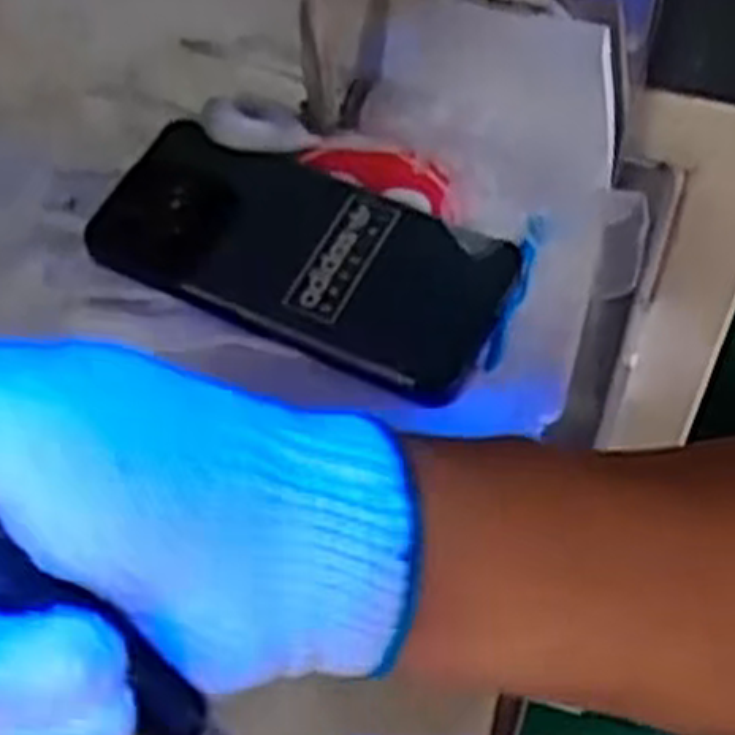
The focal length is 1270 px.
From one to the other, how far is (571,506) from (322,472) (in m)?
0.070

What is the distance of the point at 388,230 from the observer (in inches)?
19.88

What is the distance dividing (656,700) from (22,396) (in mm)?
190

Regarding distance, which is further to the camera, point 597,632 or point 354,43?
point 354,43

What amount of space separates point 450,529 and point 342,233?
21.5cm

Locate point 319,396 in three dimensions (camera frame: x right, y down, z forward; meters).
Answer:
(-0.019, 0.012, 0.490)

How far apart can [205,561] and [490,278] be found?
0.248 m

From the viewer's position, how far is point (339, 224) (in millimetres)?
514

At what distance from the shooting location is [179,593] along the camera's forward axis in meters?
0.290

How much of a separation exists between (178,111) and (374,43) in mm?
90

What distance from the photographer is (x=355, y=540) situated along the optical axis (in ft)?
0.999

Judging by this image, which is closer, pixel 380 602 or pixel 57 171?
pixel 380 602

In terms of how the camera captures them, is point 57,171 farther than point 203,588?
Yes

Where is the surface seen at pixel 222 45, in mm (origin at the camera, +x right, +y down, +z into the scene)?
(-64, -141, 559)

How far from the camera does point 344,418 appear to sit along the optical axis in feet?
1.050

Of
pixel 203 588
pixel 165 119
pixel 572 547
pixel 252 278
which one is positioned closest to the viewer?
pixel 203 588

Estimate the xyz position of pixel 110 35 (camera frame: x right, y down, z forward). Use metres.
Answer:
(-0.113, -0.146, 0.560)

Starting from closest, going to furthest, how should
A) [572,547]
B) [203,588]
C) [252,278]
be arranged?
1. [203,588]
2. [572,547]
3. [252,278]

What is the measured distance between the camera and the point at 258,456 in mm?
294

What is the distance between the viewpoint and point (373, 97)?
52.8cm

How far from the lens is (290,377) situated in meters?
0.492

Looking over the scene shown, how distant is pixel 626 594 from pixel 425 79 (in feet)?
0.912

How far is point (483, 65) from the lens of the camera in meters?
0.509
